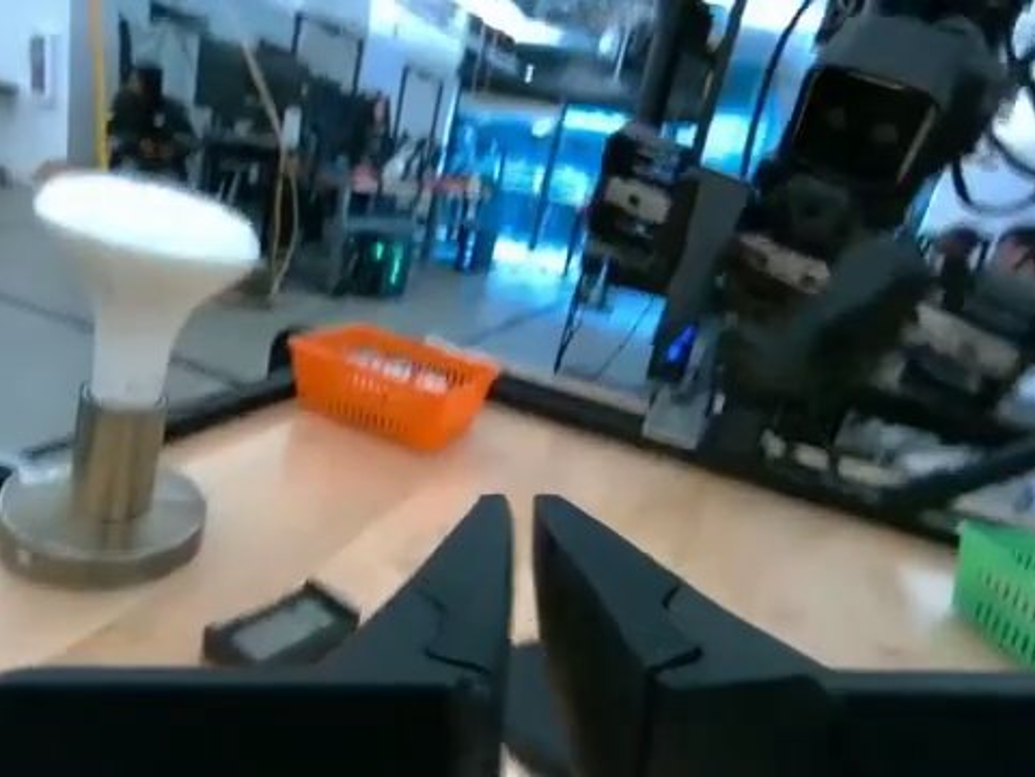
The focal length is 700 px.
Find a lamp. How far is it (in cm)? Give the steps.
Location: (98, 514)
Endpoints: (103, 584), (152, 182)
Apparent size = √((152 - 103)² + (584 - 182)²) = 405 px
Physical size ≈ 18.3 cm
Depth = focal length · physical size / apparent size = 700 · 18.3 / 405 = 31.6 cm
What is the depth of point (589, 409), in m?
0.696
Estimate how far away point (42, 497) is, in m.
0.341
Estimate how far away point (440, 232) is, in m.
4.503
